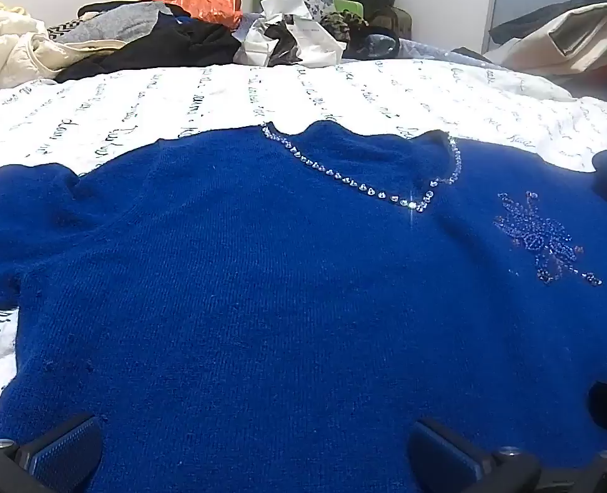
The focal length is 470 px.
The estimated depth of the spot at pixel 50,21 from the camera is 170.6 centimeters.
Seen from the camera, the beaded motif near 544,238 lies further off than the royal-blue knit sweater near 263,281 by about 6.6 centimeters.
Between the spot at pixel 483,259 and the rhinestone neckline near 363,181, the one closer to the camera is the spot at pixel 483,259.
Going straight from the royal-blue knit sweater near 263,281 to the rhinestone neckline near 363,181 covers 13.1 centimeters.
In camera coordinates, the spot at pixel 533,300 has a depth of 20.7 centimeters.
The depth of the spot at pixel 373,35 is 98.2 centimeters.
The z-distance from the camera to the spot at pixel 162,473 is 11.9 centimeters.
